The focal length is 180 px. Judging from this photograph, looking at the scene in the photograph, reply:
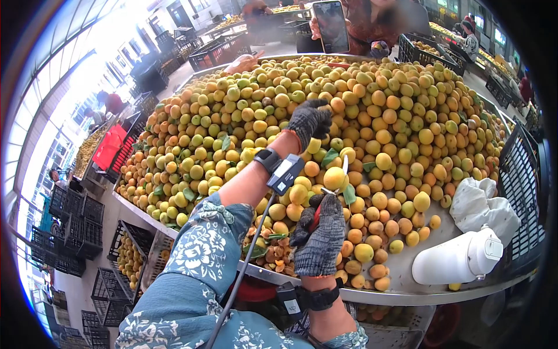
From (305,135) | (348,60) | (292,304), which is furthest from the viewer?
(348,60)

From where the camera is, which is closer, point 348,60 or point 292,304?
point 292,304

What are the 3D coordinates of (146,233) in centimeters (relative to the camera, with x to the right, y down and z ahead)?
(-90.8, 33.4, 96.2)

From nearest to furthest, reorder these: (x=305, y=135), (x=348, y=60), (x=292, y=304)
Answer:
1. (x=292, y=304)
2. (x=305, y=135)
3. (x=348, y=60)

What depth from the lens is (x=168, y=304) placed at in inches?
4.73

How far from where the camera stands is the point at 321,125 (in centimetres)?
38.5

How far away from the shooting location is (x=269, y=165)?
0.31 m

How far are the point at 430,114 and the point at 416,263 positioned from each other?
438mm

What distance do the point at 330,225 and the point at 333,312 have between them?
0.475ft

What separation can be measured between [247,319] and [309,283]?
14.2 cm

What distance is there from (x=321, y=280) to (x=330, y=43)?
1.794 ft

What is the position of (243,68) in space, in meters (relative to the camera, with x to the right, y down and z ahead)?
(-0.207, -0.698, 0.888)

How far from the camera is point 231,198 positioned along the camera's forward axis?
289 millimetres

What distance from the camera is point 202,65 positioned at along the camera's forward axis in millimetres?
1216

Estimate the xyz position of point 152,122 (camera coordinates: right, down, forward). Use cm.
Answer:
(-56.4, -28.3, 62.1)

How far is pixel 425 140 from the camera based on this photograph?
385 millimetres

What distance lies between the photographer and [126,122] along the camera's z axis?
0.96 meters

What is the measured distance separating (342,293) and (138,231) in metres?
1.21

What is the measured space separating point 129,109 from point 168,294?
264.9cm

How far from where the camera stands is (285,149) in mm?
327

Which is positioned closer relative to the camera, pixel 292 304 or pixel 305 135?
pixel 292 304

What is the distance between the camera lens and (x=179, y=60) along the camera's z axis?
274.4 centimetres
